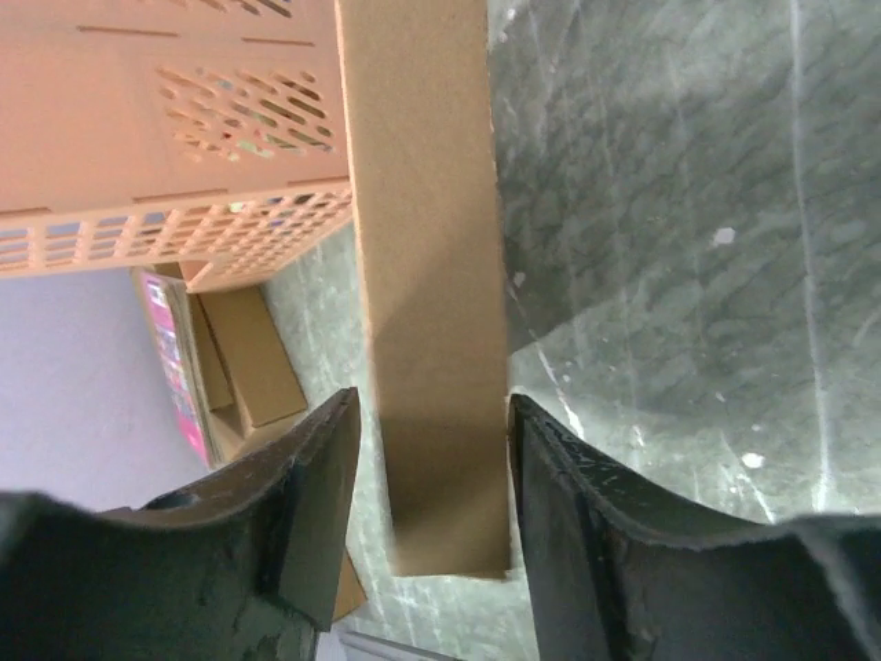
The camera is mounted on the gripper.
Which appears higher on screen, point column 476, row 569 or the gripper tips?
The gripper tips are higher in the picture.
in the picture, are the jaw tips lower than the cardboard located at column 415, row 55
Yes.
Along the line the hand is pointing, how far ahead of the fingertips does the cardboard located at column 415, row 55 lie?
Estimated 3.6 centimetres.
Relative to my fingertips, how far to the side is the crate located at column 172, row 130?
Just about 13.5 centimetres left.
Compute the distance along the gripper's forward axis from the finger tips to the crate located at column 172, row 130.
The crate located at column 172, row 130 is 16.4 centimetres ahead.
